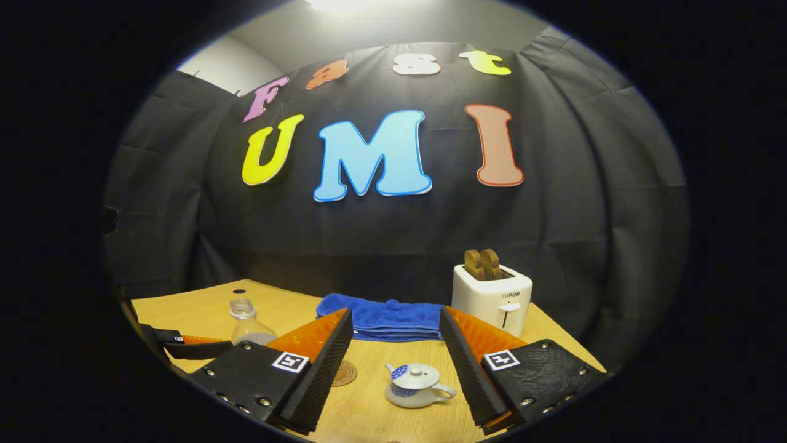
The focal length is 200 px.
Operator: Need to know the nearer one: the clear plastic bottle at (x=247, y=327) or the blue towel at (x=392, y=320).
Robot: Of the blue towel at (x=392, y=320) and the clear plastic bottle at (x=247, y=327), the one nearer the lens is the clear plastic bottle.
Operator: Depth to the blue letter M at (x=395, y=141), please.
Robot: The depth of the blue letter M at (x=395, y=141) is 525 mm.
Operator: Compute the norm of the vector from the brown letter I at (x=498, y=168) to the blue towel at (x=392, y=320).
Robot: The real-world distance between the brown letter I at (x=498, y=168) and the blue towel at (x=392, y=320) is approximately 546 mm.
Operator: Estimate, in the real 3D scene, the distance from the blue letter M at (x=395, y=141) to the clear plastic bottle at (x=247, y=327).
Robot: The actual distance between the blue letter M at (x=395, y=141) and the clear plastic bottle at (x=247, y=327) is close to 581 mm.
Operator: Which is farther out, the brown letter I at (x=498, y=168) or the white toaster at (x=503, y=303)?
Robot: Checking the brown letter I at (x=498, y=168) against the white toaster at (x=503, y=303), the farther from the camera turns out to be the brown letter I.
